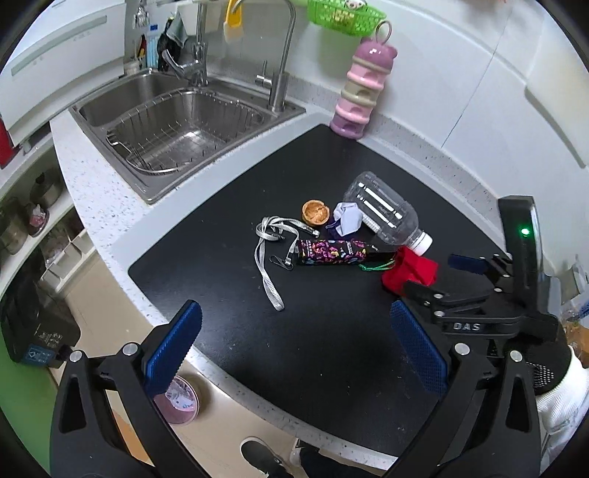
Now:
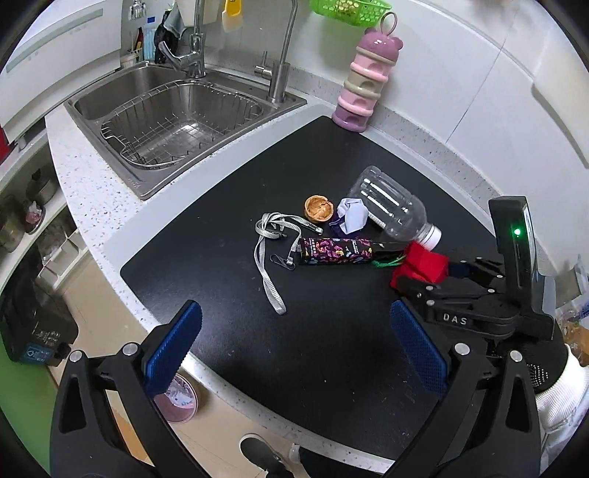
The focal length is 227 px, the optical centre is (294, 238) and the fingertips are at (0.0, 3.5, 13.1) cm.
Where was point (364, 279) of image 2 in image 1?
[360, 280]
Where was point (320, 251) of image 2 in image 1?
[316, 252]
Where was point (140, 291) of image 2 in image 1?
[146, 289]
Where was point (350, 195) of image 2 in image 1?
[346, 199]
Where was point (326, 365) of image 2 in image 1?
[325, 364]
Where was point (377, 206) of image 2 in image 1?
[372, 210]
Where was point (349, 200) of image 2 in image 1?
[344, 204]
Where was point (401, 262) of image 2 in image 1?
[394, 265]
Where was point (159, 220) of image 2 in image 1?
[164, 223]
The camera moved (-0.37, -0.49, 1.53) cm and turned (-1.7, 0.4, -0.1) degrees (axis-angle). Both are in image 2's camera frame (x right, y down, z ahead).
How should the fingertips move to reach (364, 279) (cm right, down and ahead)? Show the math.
Match in image 1: (360, 280)
Lens distortion: small
With the camera's turn undone = (360, 280) rotated by (1.7, -0.4, 0.1) degrees = (358, 273)
Disparity in x = 358 - 364 = -6 px, too small to triangulate
Depth ≈ 23.6 cm
Right of the camera ≈ 7.7 cm
Down from the camera ≈ 4.6 cm
From the fingertips = (right, down, depth) - fingertips = (7.7, 4.6, 23.6) - (0.0, 3.5, 13.1) = (7.7, 1.1, 10.5) cm
Between the fingers? no
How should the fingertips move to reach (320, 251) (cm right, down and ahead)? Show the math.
Match in image 1: (316, 252)
Lens distortion: small
With the camera's turn undone = (316, 252) rotated by (1.7, -0.4, 0.1) degrees = (314, 245)
Disparity in x = 314 - 320 = -6 px, too small to triangulate
Depth ≈ 21.8 cm
Right of the camera = (x - centre x) × depth / focal length = (320 - 294) × 21.8 / 227 = 2.5 cm
Down from the camera = (y - centre y) × depth / focal length = (251 - 238) × 21.8 / 227 = 1.2 cm
From the fingertips = (right, down, depth) - fingertips = (2.5, 1.2, 21.8) - (0.0, 3.5, 13.1) = (2.5, -2.3, 8.7) cm
Between the fingers? no
